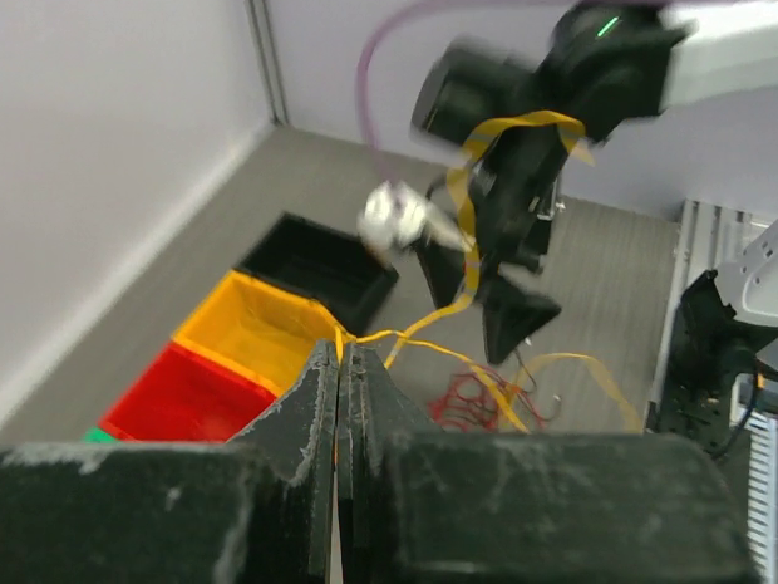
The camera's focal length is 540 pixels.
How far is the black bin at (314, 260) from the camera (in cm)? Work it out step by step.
True size ≈ 18.6 cm
Edges: (265, 236), (384, 301)
Size in the image = √((384 - 265)² + (301 - 236)²) = 136 px
Depth = focal length × true size / size in the image = 540 × 18.6 / 136 = 73.9 cm
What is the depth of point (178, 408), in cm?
66.1
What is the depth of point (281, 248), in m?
0.777
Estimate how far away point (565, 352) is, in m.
0.679
